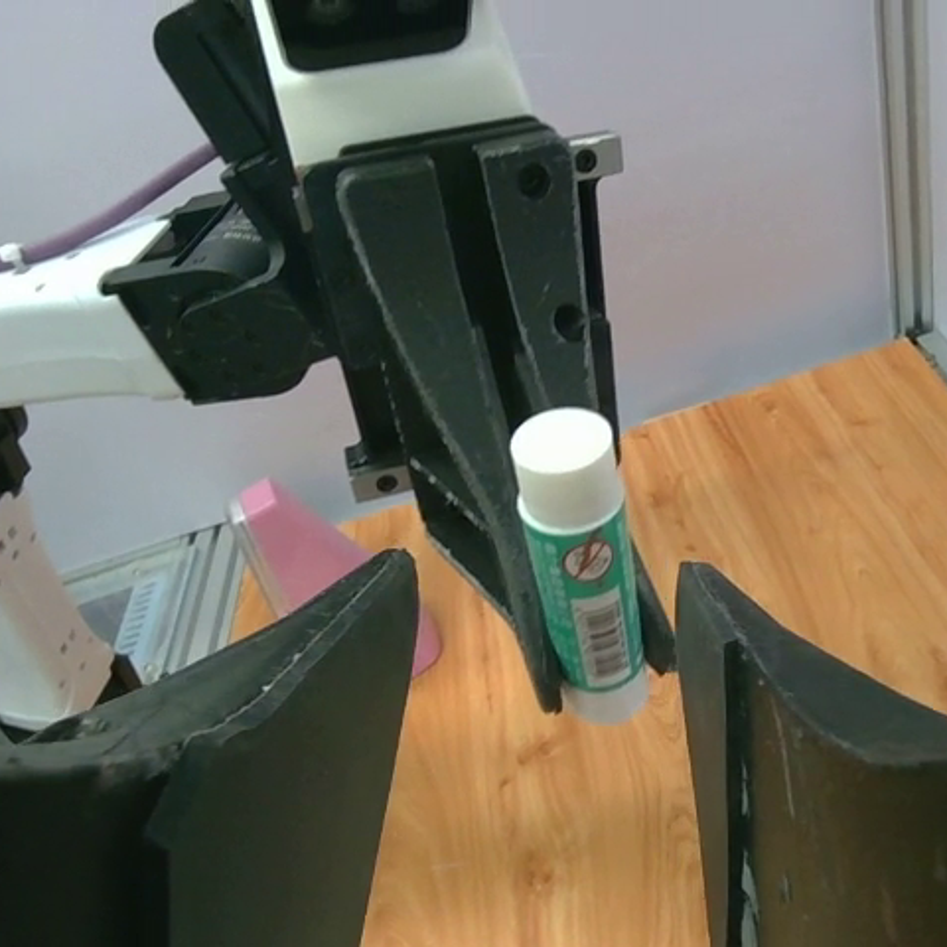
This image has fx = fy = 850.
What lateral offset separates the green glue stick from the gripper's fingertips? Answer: 0.5 centimetres to the right
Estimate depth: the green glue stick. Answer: Approx. 14.5 centimetres
